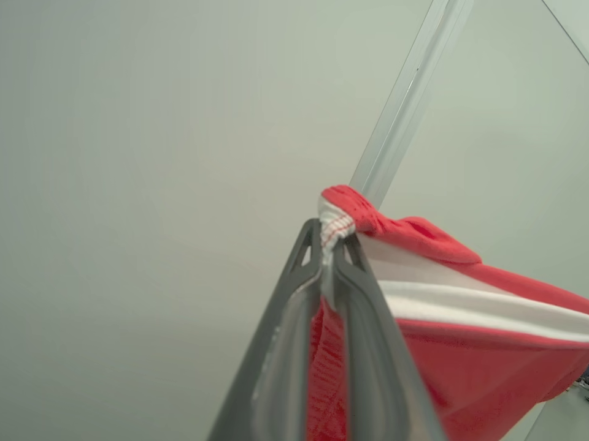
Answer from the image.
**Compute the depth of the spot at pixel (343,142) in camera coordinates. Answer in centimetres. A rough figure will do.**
44cm.

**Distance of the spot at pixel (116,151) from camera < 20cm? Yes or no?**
No.

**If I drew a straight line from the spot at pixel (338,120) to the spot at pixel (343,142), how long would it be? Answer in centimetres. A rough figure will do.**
3cm.

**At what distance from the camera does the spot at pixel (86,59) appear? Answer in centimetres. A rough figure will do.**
31cm.

